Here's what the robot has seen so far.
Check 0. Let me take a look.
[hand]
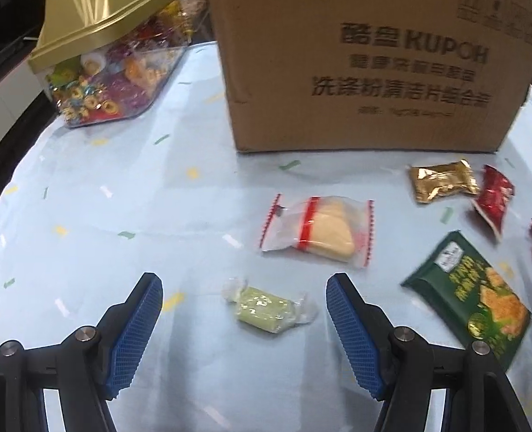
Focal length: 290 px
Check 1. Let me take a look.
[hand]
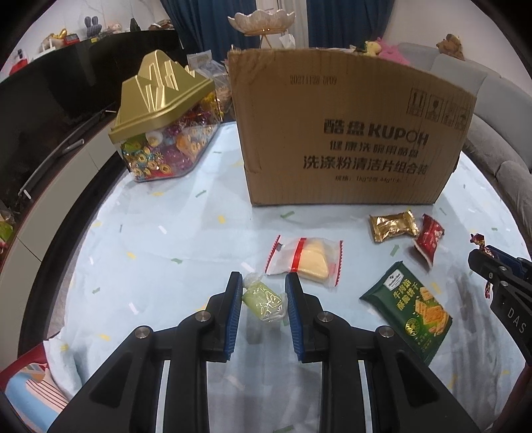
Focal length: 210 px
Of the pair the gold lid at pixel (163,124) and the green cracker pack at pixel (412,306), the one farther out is the gold lid.
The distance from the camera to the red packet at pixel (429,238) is 5.9 inches.
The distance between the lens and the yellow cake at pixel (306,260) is 6.3 inches.
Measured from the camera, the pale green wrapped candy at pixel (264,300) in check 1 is 4.5 inches away.
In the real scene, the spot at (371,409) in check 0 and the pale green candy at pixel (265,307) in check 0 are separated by 2.9 inches, point to point.
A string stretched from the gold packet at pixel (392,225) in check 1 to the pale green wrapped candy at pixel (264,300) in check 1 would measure 5.9 inches.
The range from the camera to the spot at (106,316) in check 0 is 3.1 inches.
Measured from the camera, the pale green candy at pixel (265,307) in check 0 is 5.2 inches away.
